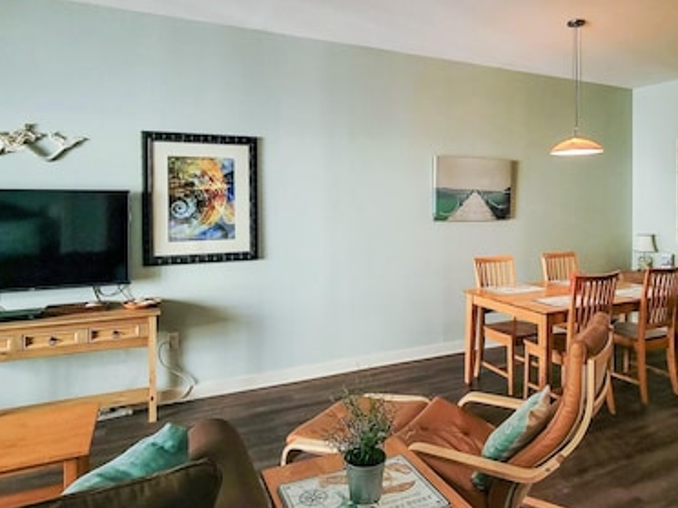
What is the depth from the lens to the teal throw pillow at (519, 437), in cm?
172.8
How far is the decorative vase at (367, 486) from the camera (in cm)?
138.4
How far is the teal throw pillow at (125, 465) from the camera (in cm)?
130.8
